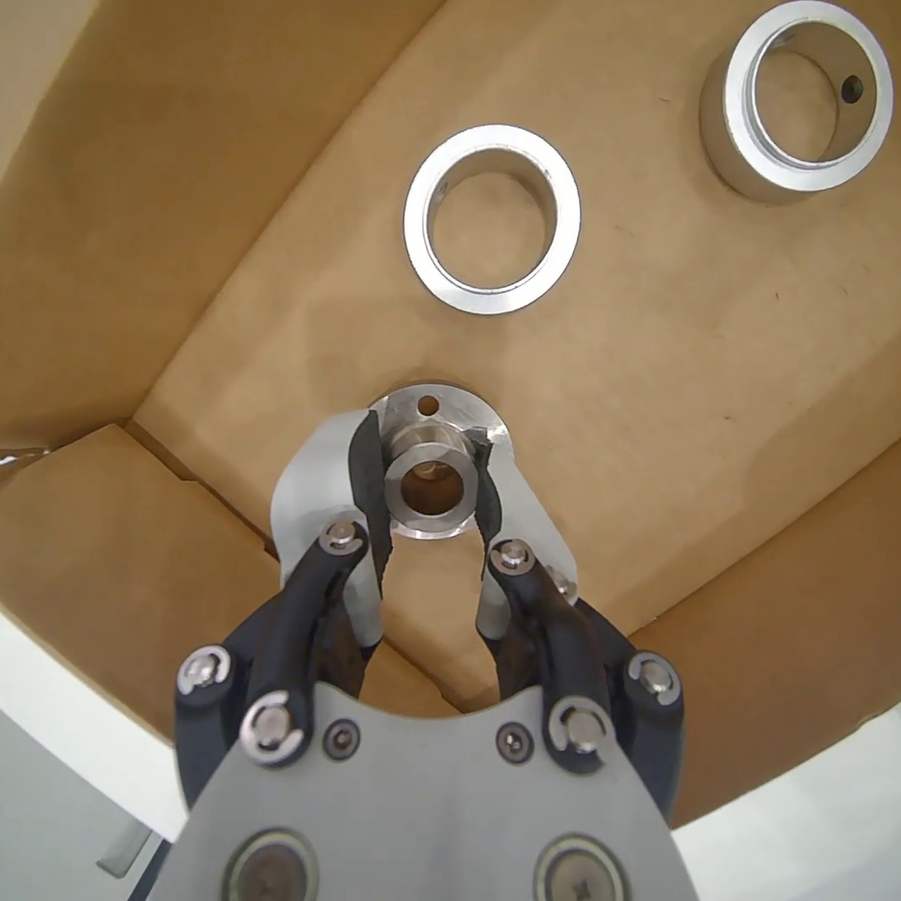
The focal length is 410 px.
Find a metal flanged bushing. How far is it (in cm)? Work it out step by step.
Location: (515, 151)
Edges: (491, 124), (491, 314)
Span in pixels = 314 − 124 = 190 px
Physical span ≈ 4.9 cm
Distance from the camera = focal length × physical span / span in pixels = 410 × 4.9 / 190 = 10.6 cm
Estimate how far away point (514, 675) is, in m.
0.080
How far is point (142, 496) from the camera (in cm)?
14.0
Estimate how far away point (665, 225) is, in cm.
11.8
